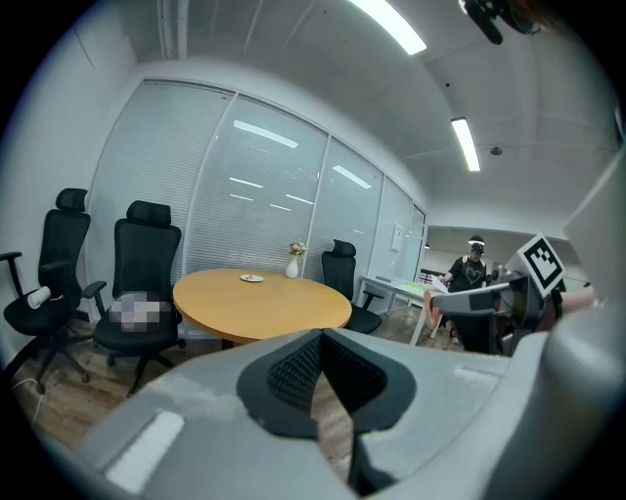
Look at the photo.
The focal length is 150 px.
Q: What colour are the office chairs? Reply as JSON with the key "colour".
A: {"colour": "black"}
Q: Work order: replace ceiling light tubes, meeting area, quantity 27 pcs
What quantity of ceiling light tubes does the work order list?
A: 27 pcs
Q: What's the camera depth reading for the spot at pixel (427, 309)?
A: 6.7 inches
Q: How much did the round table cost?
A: The photo can't tell me what the table cost.
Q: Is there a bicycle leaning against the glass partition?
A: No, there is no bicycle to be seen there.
